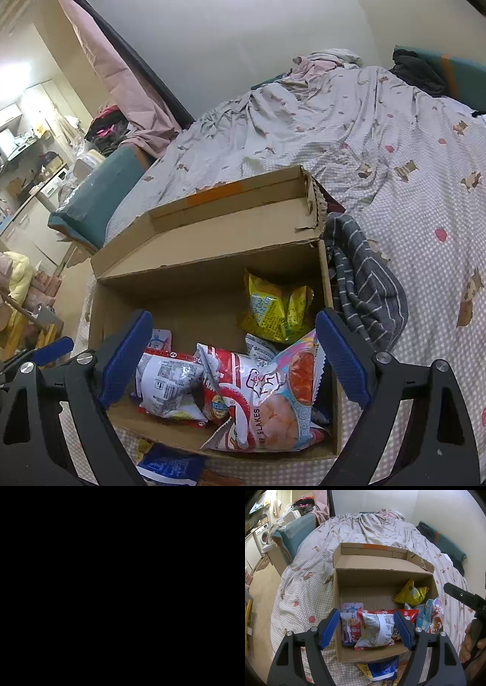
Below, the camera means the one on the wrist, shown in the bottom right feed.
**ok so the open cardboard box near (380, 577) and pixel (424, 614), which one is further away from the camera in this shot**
open cardboard box near (380, 577)

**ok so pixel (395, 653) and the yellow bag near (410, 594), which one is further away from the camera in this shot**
yellow bag near (410, 594)

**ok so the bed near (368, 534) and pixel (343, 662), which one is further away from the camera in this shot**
bed near (368, 534)

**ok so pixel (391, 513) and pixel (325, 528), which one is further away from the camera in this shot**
pixel (391, 513)

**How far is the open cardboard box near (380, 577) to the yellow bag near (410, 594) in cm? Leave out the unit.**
10.4

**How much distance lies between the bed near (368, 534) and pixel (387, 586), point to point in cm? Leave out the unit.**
48.6

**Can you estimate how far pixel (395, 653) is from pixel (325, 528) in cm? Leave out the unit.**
78.8

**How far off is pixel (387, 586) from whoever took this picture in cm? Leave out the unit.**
29.6

